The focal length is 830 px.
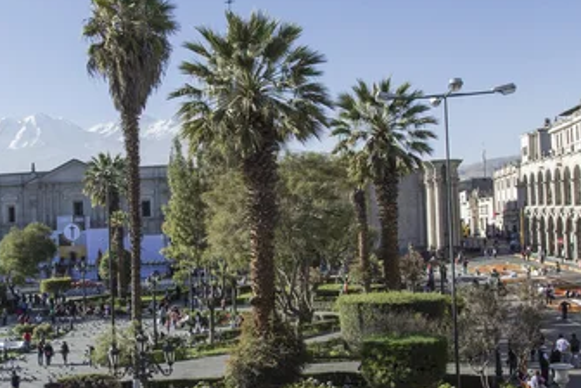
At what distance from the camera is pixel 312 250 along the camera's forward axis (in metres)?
36.7

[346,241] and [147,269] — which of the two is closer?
[346,241]

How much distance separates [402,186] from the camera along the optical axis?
8106 cm

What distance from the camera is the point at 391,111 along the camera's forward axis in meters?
32.1

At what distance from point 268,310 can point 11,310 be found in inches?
1374

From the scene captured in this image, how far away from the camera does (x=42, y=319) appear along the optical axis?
152 feet

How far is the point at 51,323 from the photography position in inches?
1746

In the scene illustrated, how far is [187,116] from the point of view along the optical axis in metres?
22.6

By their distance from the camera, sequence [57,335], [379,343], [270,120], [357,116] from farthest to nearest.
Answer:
[57,335] > [357,116] > [270,120] > [379,343]

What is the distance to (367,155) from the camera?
105 feet

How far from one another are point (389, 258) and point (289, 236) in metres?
4.47

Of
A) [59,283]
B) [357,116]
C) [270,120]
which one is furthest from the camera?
[59,283]

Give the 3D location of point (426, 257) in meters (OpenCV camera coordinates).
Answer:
(11.64, 5.47, 72.64)

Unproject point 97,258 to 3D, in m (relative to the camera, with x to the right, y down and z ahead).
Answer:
(-16.49, 5.53, 69.84)

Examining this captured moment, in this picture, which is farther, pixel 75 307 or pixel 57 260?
pixel 57 260

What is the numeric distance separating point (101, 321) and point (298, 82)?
28334mm

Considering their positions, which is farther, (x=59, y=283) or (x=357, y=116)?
(x=59, y=283)

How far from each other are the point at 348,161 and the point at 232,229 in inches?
220

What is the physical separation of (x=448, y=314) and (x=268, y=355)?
9.25 m

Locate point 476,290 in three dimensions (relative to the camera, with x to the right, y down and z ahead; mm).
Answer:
(5711, 2975, 26087)

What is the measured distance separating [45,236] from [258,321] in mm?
47003

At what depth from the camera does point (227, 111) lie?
2163 centimetres

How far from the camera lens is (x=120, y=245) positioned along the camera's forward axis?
49.0 meters
